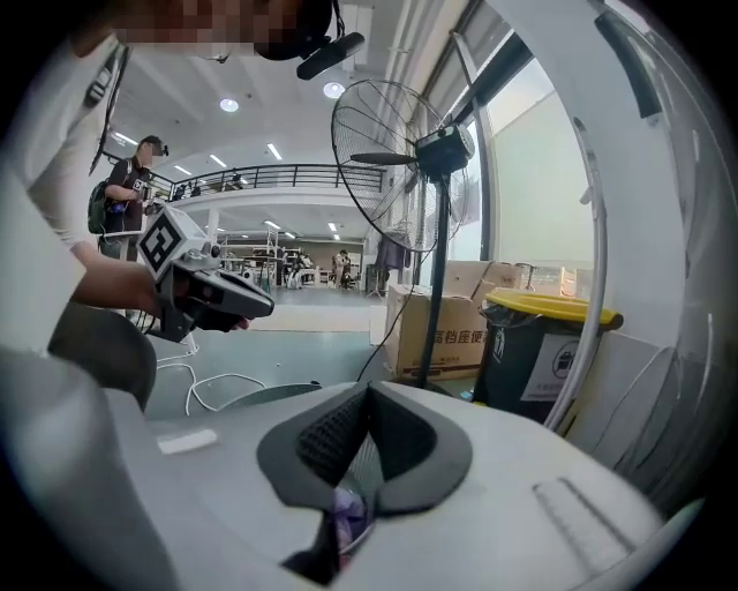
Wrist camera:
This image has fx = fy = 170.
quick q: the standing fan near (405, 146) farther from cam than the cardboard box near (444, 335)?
No.
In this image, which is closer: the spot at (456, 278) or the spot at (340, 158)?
spot at (340, 158)
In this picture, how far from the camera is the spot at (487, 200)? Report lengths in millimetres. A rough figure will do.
1234
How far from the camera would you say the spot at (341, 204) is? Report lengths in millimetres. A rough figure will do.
4379
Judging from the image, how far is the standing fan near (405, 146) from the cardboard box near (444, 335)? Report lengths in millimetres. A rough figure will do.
858
